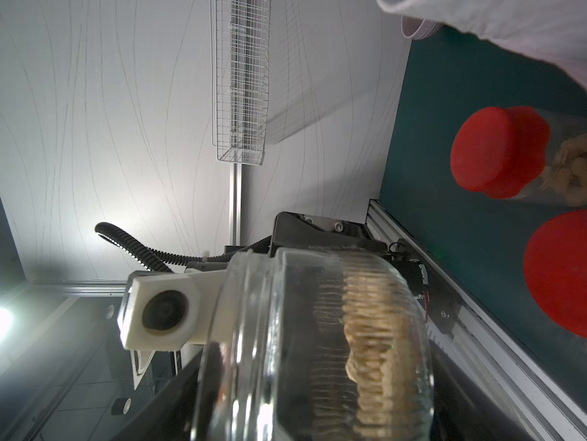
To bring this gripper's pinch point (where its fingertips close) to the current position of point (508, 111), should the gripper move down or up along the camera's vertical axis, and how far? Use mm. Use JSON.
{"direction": "up", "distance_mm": 126}

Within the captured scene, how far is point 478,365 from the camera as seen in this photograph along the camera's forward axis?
317 millimetres

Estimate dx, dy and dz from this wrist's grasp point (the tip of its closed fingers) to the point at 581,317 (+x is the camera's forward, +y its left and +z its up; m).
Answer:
(0.023, -0.145, -0.001)

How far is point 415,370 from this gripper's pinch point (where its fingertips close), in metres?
0.039

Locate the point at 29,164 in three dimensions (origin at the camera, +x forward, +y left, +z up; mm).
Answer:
(658, 629, 127)

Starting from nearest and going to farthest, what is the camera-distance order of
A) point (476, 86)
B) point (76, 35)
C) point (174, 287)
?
point (174, 287) → point (476, 86) → point (76, 35)

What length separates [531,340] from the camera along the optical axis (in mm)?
254

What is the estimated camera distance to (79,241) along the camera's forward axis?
2.461ft

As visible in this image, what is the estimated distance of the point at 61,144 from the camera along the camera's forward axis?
2.110ft

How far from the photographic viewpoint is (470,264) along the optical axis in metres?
0.345

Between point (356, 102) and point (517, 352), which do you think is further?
point (356, 102)

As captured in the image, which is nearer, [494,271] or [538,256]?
[538,256]

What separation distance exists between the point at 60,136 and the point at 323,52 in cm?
65.6

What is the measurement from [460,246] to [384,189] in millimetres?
305

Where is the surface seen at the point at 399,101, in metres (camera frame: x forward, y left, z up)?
(0.587, -0.267, 0.276)

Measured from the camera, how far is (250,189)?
2.400 ft

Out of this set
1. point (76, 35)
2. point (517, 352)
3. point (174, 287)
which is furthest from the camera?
point (76, 35)

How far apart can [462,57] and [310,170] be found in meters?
0.420

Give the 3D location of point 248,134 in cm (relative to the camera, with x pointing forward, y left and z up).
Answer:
(65.8, 11.3, 21.1)

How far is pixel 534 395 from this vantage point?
0.245 metres

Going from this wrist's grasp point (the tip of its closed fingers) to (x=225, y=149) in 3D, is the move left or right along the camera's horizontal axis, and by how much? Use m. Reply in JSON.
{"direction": "left", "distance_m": 0.186}

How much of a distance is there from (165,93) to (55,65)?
0.212 metres

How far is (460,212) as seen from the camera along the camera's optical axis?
369 millimetres

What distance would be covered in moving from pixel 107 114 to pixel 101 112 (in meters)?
0.013

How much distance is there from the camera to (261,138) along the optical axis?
0.660 m

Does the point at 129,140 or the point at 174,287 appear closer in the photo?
the point at 174,287

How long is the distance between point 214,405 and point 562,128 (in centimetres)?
26.6
